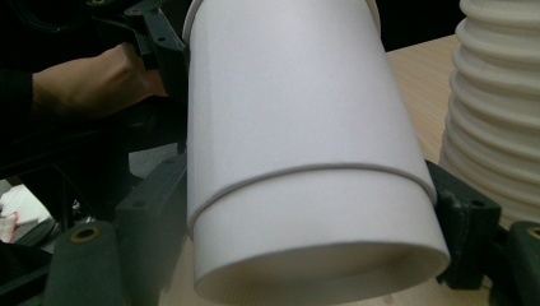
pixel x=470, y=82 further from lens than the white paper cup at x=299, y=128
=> Yep.
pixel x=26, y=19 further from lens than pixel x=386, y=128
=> Yep.
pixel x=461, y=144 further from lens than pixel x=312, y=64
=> Yep.
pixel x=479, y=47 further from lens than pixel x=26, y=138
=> Nope.
